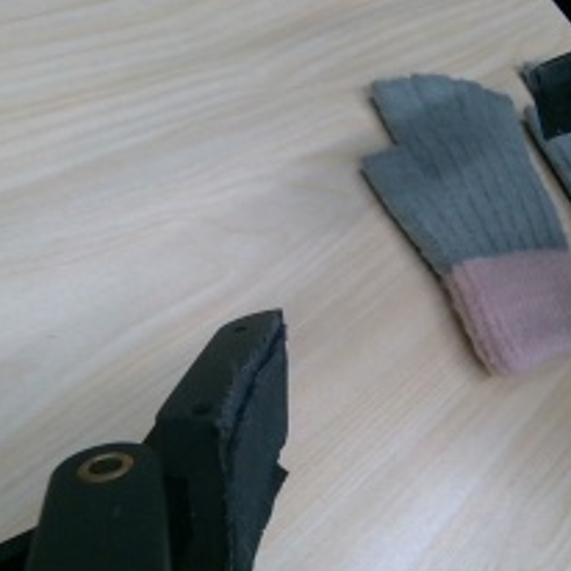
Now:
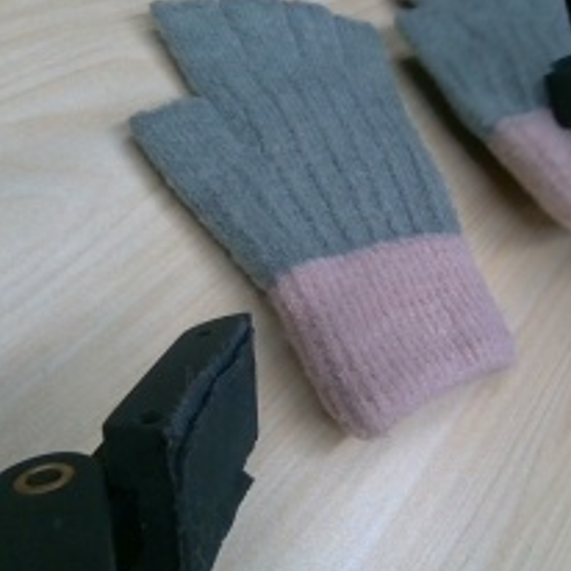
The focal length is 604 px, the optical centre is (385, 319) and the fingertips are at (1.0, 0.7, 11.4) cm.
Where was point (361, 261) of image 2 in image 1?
[504, 262]
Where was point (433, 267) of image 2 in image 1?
[550, 271]
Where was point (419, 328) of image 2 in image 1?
[541, 310]
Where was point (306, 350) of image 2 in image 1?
[470, 316]
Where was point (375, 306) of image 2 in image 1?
[513, 292]
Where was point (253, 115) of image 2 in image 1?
[434, 159]
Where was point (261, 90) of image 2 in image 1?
[439, 142]
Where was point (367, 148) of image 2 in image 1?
[506, 185]
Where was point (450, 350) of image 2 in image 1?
[561, 327]
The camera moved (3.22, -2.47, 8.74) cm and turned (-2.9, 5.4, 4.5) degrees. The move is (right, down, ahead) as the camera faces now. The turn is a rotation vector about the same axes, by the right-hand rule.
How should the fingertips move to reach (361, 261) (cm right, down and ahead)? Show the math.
Same point in image 1: (504, 262)
Lens distortion: small
Corrected for the turn = (504, 262) rotated by (2.9, -5.4, -4.5) degrees = (440, 225)
Disparity in x = 440 − 361 = 79 px
Pixels from centre = 440 − 385 = 55 px
Depth = (focal length × move right − pixels from centre × move ahead) / disparity = (604 × 3.22 − 55 × 8.74) / 79 = (1944.88 − 480.7) / 79 = 1464.18 / 79 = 18.5 cm
Right of the camera = (x − centre x) × depth / focal length = (361 − 385) × 18.5 / 604 = -0.7 cm
Down from the camera = (y − centre y) × depth / focal length = (261 − 319) × 18.5 / 604 = -1.8 cm
Offset = (right, down, depth) − fingertips = (-0.7, -1.8, 18.5) − (1.0, 0.7, 11.4) = (-1.7, -2.5, 7.1) cm
Between the fingers? no
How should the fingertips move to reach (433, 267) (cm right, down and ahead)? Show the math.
Same point in image 1: (550, 271)
Lens distortion: small
Corrected for the turn = (550, 271) rotated by (2.9, -5.4, -4.5) degrees = (486, 231)
Disparity in x = 486 − 433 = 53 px
Pixels from centre = 486 − 385 = 101 px
Depth = (focal length × move right − pixels from centre × move ahead) / disparity = (604 × 3.22 − 101 × 8.74) / 53 = (1944.88 − 882.74) / 53 = 1062.14 / 53 = 20.0 cm
Right of the camera = (x − centre x) × depth / focal length = (433 − 385) × 20.0 / 604 = 1.6 cm
Down from the camera = (y − centre y) × depth / focal length = (267 − 319) × 20.0 / 604 = -1.7 cm
Offset = (right, down, depth) − fingertips = (1.6, -1.7, 20.0) − (1.0, 0.7, 11.4) = (0.6, -2.4, 8.6) cm
Between the fingers? no
